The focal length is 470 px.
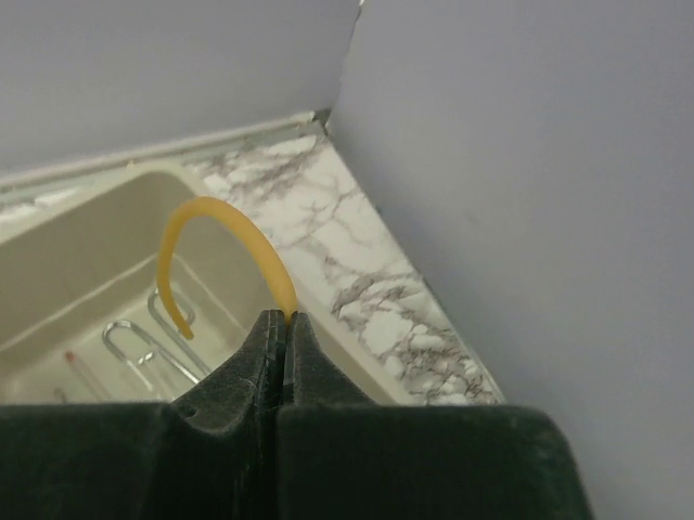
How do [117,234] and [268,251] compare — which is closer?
[268,251]

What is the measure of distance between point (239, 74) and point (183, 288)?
255mm

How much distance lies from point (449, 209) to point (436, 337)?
0.136 metres

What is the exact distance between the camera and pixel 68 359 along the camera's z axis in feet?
1.245

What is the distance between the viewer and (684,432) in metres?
0.370

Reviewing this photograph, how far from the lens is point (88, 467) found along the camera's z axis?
30 mm

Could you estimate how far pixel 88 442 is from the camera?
0.031m

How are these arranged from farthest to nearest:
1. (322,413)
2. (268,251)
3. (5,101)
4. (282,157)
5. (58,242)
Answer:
(282,157) → (5,101) → (58,242) → (268,251) → (322,413)

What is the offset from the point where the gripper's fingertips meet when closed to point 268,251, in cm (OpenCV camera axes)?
(-0.7, -2.2, 0.0)

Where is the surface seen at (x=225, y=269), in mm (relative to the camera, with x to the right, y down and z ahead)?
(-96, 7, 363)

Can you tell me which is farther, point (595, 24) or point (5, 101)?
point (5, 101)

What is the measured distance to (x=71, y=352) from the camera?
382 mm

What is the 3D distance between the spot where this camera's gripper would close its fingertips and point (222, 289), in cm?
25.5

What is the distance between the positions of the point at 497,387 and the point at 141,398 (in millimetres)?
365

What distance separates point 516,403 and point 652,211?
0.246 meters

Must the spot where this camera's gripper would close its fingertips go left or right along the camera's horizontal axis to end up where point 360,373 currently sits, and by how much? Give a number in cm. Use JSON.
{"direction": "right", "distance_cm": 2.7}

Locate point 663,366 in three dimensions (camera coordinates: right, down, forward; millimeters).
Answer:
(234, 79, 368)

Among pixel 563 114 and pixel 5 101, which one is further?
pixel 5 101

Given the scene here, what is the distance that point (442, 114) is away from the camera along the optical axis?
0.479 m

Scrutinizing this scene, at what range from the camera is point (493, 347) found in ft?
1.678

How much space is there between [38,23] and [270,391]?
43.4 cm

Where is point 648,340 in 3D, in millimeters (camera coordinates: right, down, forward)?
(225, 61, 370)

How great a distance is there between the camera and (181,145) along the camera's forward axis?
1.788 feet

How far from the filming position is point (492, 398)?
0.475 m

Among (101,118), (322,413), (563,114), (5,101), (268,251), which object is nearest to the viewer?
(322,413)

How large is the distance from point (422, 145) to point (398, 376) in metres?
0.245

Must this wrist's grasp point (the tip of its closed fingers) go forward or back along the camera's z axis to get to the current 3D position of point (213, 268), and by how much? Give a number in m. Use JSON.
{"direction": "forward", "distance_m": 0.232}
